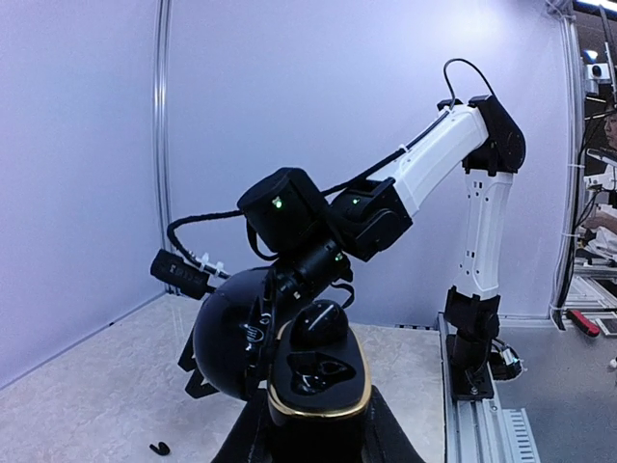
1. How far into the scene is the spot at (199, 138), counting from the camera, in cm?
83.1 centimetres
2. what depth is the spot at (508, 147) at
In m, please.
0.398 metres
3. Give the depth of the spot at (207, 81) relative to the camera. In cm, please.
79.0 centimetres
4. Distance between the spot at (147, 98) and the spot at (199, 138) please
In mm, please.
191 millimetres
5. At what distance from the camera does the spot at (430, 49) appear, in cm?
62.6 centimetres
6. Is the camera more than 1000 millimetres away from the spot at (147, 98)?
no
